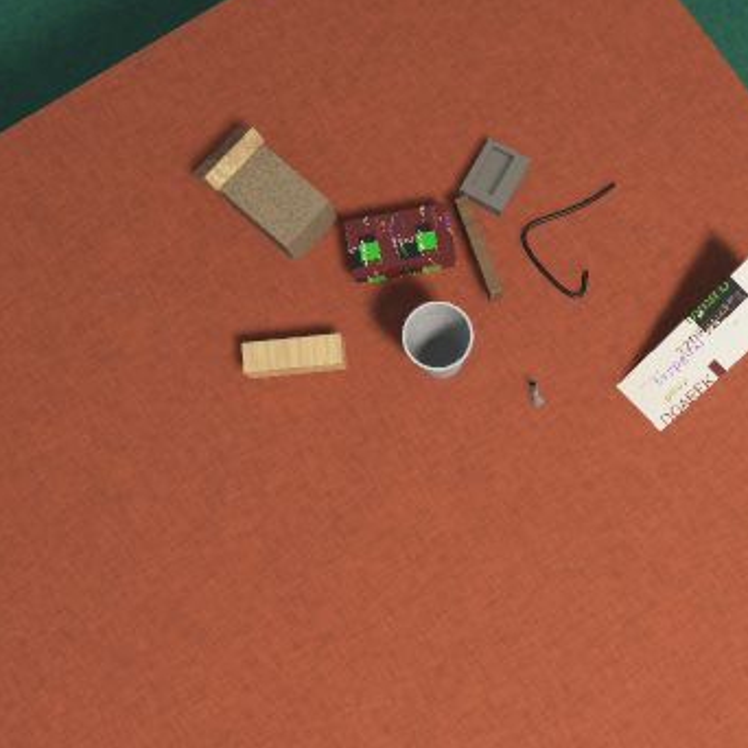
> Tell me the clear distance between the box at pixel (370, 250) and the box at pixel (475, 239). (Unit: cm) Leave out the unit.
1.2
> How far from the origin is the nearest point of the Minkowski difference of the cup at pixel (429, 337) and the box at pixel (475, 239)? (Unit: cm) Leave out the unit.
5.5
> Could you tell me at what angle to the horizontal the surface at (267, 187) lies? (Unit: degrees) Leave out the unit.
0
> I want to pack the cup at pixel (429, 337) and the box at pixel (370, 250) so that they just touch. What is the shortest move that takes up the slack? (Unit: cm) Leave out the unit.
7.2
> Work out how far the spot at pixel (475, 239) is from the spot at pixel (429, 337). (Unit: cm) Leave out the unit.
12.3
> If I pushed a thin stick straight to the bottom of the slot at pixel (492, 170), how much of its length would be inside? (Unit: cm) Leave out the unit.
1.0
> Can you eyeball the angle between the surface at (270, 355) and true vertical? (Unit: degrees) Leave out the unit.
90
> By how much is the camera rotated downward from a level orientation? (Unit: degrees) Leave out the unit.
79
